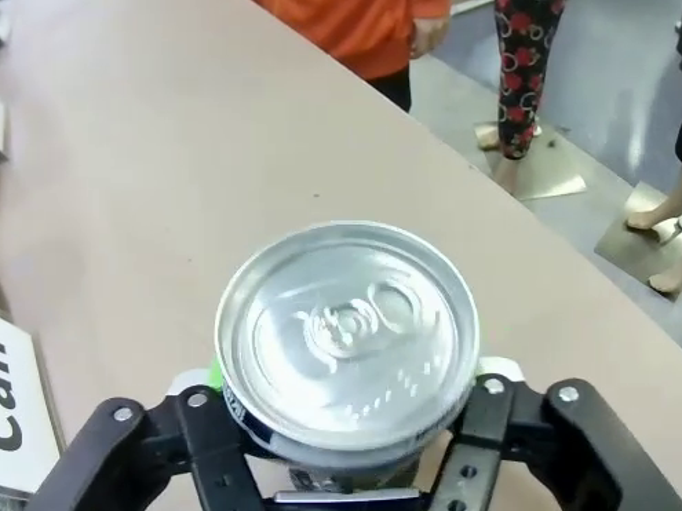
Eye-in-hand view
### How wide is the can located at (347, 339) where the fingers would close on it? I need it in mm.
Approximately 54 mm.

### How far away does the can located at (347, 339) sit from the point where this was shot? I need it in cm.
The can located at (347, 339) sits about 9.7 cm away.

